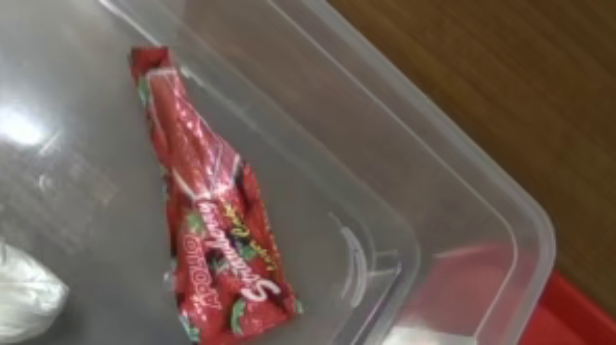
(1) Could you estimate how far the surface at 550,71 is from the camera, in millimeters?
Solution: 403 millimeters
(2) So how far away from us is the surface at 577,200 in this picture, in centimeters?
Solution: 38.9 centimeters
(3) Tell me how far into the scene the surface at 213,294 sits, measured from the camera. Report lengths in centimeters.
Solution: 28.9 centimeters
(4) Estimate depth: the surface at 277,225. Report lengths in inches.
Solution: 12.5 inches
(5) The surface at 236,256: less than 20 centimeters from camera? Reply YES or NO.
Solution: NO
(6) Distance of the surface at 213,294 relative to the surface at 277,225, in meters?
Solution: 0.048 meters
